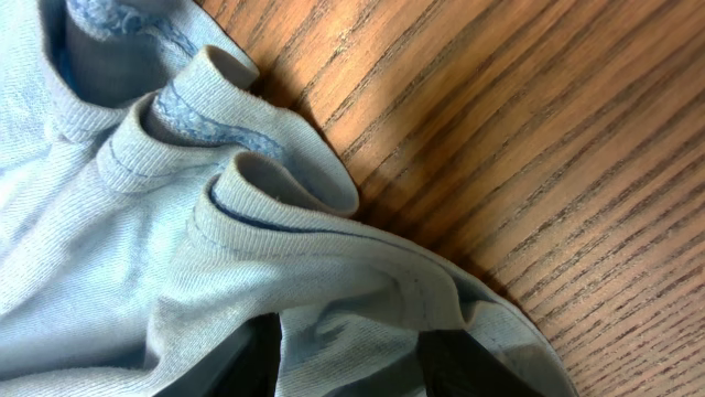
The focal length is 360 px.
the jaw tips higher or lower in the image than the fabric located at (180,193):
lower
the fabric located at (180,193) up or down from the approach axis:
up
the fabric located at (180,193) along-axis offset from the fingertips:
1.1 cm
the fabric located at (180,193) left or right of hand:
left
